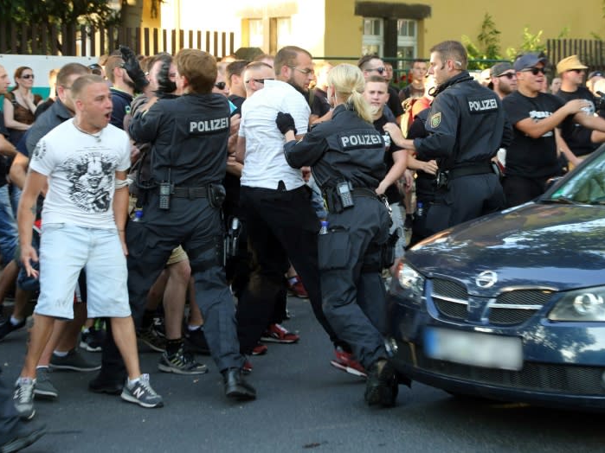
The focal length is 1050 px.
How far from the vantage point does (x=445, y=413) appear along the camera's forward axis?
18.8ft

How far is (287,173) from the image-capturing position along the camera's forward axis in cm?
669

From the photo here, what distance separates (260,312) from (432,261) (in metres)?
1.65

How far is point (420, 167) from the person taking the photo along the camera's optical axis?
9.21m

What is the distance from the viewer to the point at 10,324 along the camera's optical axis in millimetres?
7548

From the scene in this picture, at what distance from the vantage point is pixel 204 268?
249 inches

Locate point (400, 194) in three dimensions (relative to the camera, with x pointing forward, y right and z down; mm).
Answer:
(9057, 840, -279)

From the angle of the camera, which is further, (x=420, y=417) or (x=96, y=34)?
(x=96, y=34)

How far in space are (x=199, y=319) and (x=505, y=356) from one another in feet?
10.3

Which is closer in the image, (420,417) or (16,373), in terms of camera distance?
(420,417)

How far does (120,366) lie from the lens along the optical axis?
625 centimetres

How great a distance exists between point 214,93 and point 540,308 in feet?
8.51

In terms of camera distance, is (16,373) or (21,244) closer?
(21,244)

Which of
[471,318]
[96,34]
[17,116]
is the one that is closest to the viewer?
[471,318]

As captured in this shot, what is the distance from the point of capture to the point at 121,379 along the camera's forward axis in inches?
246

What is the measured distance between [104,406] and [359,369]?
1595 millimetres

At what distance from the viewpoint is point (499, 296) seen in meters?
4.96

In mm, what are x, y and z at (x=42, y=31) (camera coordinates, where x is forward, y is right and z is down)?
(14108, -3468, -2607)

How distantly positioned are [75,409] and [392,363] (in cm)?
181

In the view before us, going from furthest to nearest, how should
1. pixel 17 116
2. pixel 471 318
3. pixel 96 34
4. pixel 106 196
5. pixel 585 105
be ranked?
pixel 96 34 > pixel 17 116 > pixel 585 105 > pixel 106 196 > pixel 471 318

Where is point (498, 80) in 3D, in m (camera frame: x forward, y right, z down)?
(10.87, 2.02, -1.50)

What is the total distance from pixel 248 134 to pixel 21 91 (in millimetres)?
5893

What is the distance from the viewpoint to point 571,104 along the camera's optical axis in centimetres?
839
